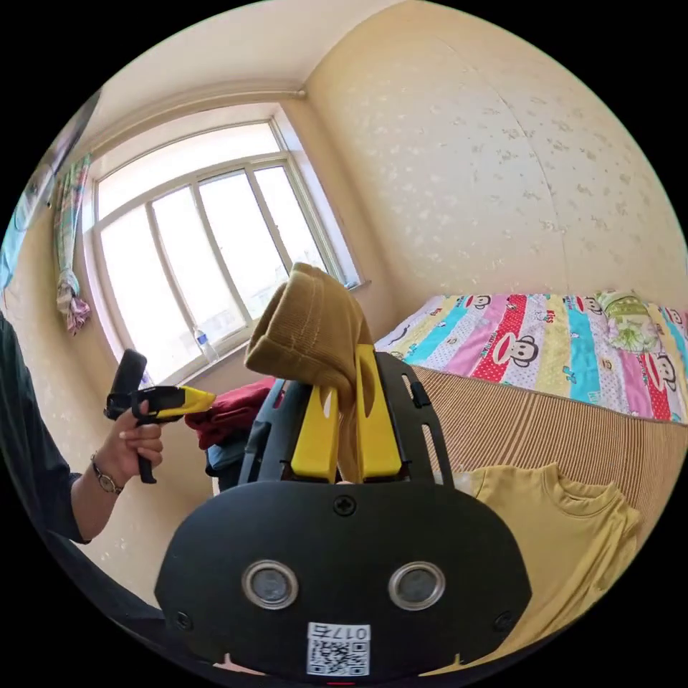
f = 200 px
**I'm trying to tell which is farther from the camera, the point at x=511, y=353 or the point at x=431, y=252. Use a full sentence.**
Given the point at x=511, y=353 and the point at x=431, y=252, the farther one from the lens is the point at x=431, y=252.

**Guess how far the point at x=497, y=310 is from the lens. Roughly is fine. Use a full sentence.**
Along the camera's viewing axis, the point at x=497, y=310 is 89 cm out.

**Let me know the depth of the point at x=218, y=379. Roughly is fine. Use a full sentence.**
The depth of the point at x=218, y=379 is 117 cm.

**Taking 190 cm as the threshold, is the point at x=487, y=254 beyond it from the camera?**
No.

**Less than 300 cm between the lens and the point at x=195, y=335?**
Yes.

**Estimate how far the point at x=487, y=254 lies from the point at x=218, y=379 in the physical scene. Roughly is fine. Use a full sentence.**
The point at x=218, y=379 and the point at x=487, y=254 sit about 189 cm from each other.

